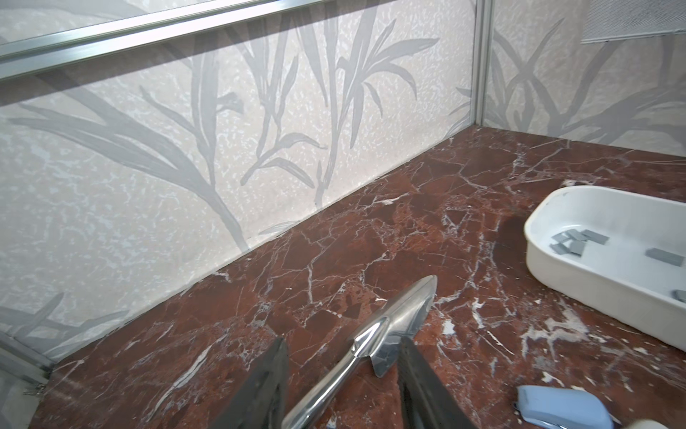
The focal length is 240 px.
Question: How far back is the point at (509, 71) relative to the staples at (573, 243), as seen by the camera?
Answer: 0.332 meters

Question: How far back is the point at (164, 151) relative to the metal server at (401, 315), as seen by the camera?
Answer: 0.110 meters

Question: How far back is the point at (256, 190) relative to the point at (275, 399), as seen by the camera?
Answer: 0.457 meters

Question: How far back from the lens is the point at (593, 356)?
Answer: 0.254 meters

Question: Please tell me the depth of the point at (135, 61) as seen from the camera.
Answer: 0.371 meters

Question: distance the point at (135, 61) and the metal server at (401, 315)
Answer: 0.530 meters

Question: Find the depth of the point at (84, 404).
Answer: 0.350 meters

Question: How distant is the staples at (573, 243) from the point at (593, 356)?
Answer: 0.161 meters

